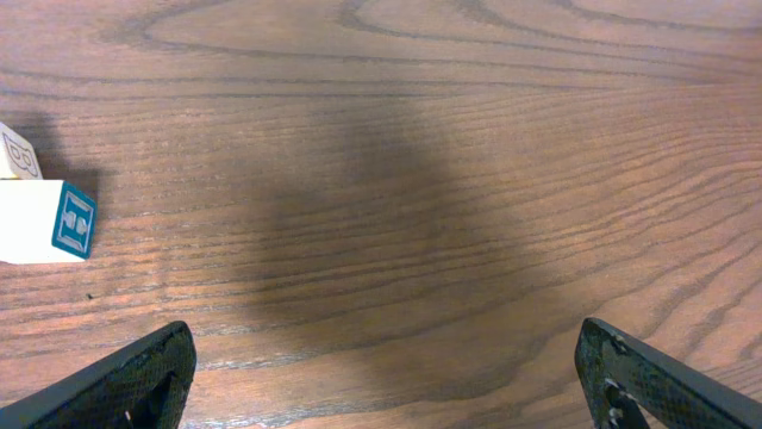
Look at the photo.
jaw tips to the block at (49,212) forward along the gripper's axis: 7cm
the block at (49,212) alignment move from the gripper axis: 14cm to the left, then 0cm up
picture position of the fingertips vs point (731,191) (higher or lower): lower
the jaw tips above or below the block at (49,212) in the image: below
